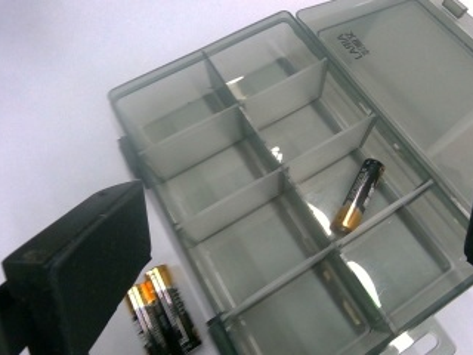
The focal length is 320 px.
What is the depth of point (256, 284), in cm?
18.8
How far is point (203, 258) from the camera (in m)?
0.194
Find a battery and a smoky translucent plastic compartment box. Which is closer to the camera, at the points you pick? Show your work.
Battery: at (346, 219), depth ≈ 18.7 cm
Smoky translucent plastic compartment box: at (373, 49), depth ≈ 24.9 cm
Depths: 18.7 < 24.9
Closer to the camera: battery
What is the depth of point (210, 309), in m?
0.184
